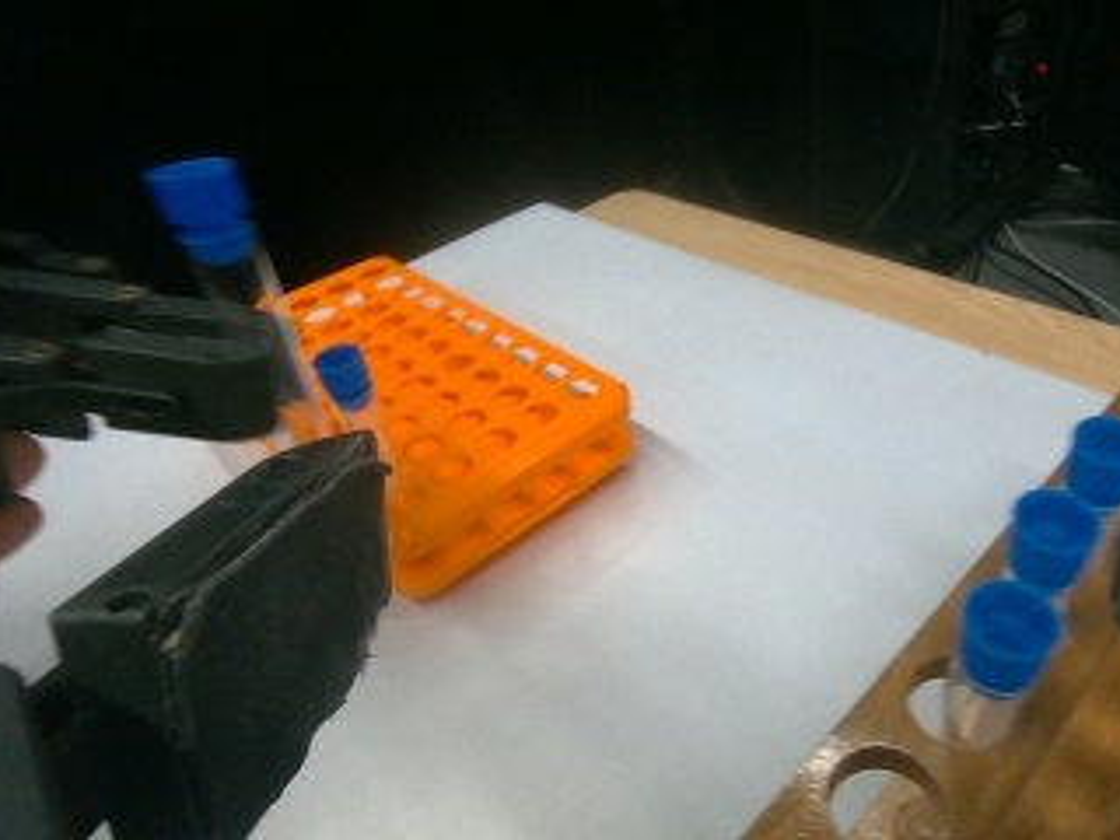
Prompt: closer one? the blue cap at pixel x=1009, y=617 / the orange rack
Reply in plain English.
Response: The blue cap sits closer.

